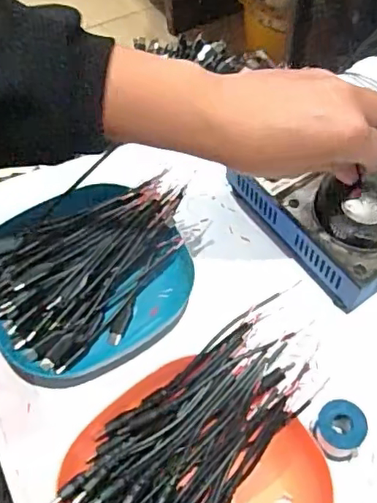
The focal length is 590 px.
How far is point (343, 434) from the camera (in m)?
0.354
